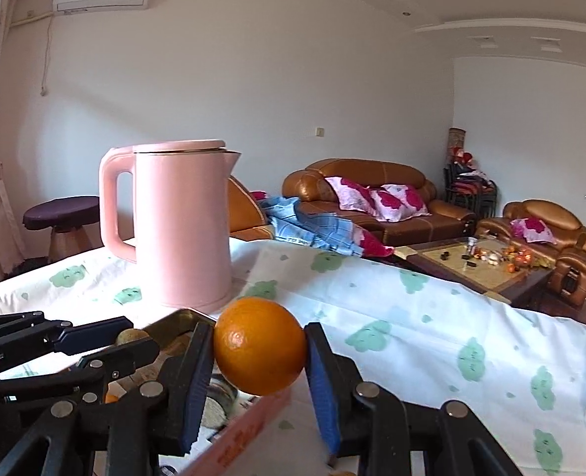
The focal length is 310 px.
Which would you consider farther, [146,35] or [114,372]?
[146,35]

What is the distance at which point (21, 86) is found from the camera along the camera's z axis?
4.658ft

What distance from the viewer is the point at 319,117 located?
9.453 feet

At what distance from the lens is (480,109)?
3589mm

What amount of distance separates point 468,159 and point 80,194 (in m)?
4.563

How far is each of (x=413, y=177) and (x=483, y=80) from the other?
2.179 m

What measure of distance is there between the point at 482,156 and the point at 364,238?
11.104 feet

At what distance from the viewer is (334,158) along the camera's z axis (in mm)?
3097

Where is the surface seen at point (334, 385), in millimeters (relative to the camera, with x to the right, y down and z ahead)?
(13, 42, 80)

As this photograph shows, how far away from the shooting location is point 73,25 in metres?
1.490

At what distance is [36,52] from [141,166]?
2.483 metres

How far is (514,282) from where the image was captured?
141.3 cm

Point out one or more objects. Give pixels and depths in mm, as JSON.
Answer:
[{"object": "big orange", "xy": [260, 346], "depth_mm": 100}, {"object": "pink kettle", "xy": [179, 224], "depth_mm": 356}]

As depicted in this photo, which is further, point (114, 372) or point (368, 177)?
point (368, 177)

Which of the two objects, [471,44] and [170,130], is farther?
[471,44]

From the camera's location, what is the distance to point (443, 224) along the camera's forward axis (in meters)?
2.829

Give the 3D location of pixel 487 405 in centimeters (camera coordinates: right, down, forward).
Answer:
(22.6, 18.0, 25.1)

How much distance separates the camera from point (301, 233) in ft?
4.715
